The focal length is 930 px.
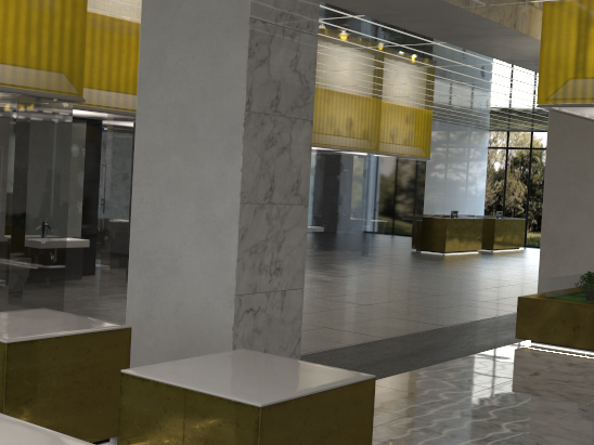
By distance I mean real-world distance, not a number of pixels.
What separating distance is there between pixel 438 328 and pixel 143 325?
28.3 ft

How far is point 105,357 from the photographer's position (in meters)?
8.53

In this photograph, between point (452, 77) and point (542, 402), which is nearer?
point (542, 402)

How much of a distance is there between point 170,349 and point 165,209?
161 centimetres

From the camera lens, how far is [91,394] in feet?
27.6

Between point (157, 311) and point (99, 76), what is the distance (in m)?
9.22

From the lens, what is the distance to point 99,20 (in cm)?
1848

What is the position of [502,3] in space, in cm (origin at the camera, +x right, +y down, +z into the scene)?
(328, -355, 1551)

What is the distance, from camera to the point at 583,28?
16.0 m

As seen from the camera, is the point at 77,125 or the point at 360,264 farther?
the point at 360,264

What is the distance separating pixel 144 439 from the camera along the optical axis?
665cm

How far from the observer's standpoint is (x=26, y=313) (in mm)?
9040

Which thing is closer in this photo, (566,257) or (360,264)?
(566,257)

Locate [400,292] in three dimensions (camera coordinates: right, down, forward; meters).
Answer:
(2.52, 1.76, 23.86)

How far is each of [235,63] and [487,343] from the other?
8.68 meters

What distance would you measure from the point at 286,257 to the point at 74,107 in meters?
8.80

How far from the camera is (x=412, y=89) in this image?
1223 inches

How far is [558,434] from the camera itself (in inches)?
423

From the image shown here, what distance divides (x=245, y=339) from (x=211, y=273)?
82cm

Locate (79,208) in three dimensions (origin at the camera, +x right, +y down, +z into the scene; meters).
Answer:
(-5.15, -0.33, 21.44)

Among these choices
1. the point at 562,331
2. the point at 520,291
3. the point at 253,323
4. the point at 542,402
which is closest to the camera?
the point at 253,323

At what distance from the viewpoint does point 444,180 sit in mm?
45988

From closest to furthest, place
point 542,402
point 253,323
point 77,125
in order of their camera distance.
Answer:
point 253,323 < point 542,402 < point 77,125
